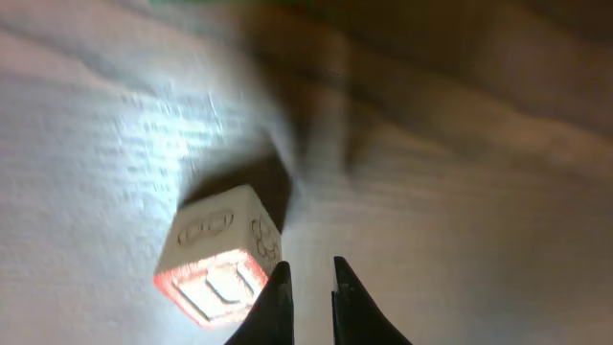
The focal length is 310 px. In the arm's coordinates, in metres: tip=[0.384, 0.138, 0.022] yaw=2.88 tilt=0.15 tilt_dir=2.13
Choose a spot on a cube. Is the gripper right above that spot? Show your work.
Cube: pixel (220, 258)
Spot straight below the gripper: (295, 221)
Gap right in the picture ~ -0.023 m
Gap up in the picture ~ 0.012 m, ignoring height (the point only appears below the landing spot because of the viewpoint)
Picture right, in the arm's axes = (cos(yaw), sin(yaw)) = (cos(2.88), sin(2.88)) = (-0.966, 0.259)
Picture up, in the arm's axes = (-sin(yaw), cos(yaw)) = (-0.259, -0.966)
Move = gap right * picture right + gap up * picture up = -0.023 * (-0.966, 0.259) + 0.012 * (-0.259, -0.966) = (0.019, -0.018) m
Target = tip + move = (0.384, 0.138) + (0.019, -0.018) = (0.403, 0.120) m
Distance to move = sqrt(0.019**2 + (-0.018)**2) = 0.026 m
Lined up (within 0.02 m)? 0.026 >= 0.02, so no
